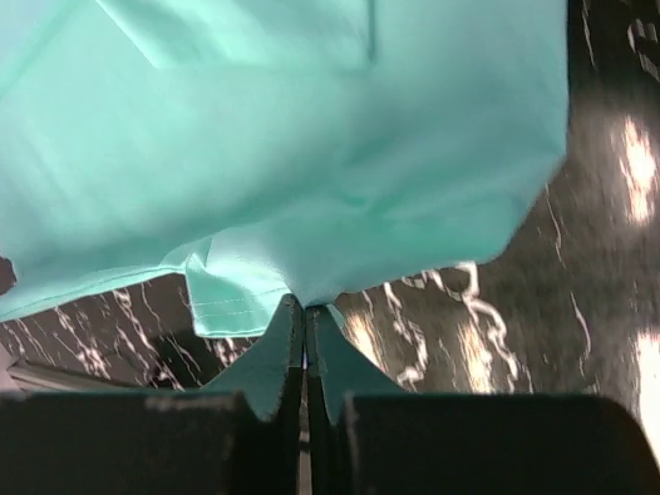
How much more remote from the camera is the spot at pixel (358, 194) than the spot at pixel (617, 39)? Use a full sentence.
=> Relative to the camera, the spot at pixel (358, 194) is deeper than the spot at pixel (617, 39) by 6.9 cm.
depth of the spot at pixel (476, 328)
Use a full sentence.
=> The estimated depth of the spot at pixel (476, 328) from the camera is 28.6 cm.
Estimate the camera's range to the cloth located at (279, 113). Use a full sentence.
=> Measured from the camera, the cloth located at (279, 113) is 26.2 cm away.
